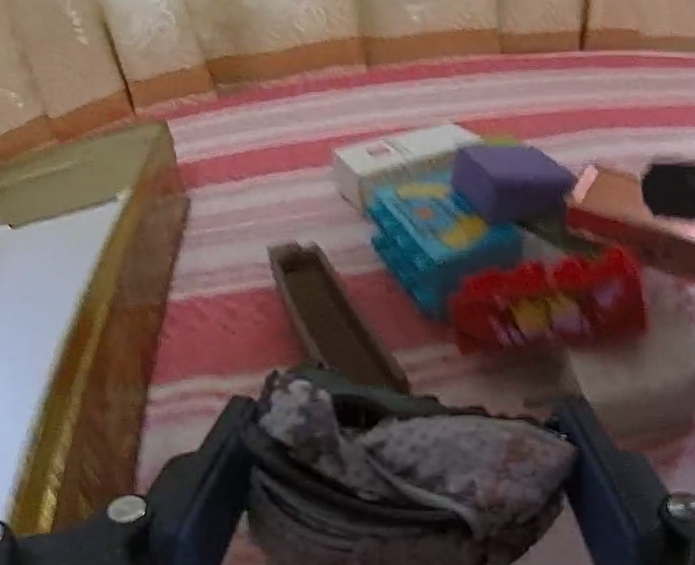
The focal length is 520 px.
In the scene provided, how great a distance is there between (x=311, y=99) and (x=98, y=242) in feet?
0.826

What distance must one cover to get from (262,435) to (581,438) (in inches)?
2.53

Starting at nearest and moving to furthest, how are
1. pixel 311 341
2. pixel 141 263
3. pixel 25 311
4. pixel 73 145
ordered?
1. pixel 311 341
2. pixel 141 263
3. pixel 25 311
4. pixel 73 145

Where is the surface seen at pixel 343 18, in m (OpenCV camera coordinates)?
(-0.010, -0.262, 0.470)

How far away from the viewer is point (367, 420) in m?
0.107

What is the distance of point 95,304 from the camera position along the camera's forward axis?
0.159m

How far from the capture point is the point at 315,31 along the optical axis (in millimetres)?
472

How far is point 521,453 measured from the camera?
9.0cm

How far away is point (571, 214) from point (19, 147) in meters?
0.559

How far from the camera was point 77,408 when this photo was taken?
13.1cm

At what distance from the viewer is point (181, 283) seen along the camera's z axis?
0.246 meters

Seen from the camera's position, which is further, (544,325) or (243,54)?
(243,54)

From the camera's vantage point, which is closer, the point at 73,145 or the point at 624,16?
the point at 73,145

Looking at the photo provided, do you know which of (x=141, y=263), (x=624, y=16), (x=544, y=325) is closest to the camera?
(x=544, y=325)

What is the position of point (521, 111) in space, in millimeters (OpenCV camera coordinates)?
(135, -134, 375)

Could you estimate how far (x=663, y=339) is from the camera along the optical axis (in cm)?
14.6

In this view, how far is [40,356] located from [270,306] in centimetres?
11.2

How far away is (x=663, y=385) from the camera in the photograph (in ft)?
0.439

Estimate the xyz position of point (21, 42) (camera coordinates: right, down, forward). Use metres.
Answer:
(-0.342, -0.239, 0.414)

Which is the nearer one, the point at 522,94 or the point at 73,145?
the point at 73,145

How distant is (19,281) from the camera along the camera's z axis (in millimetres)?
258

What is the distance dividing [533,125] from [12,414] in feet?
1.198

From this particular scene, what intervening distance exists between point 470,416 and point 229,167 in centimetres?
29.2
